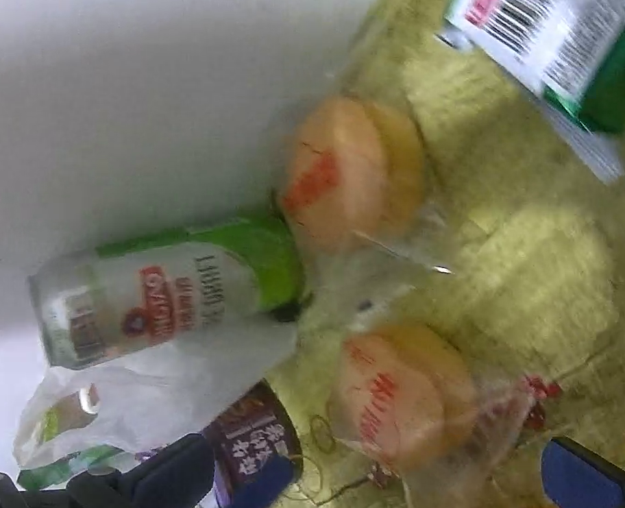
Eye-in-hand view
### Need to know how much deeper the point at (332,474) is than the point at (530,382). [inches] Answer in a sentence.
The point at (332,474) is 6.1 in farther back.

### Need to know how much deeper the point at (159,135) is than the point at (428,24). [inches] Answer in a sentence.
The point at (159,135) is 1.5 in farther back.

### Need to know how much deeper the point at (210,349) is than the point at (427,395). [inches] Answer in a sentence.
The point at (210,349) is 4.2 in farther back.

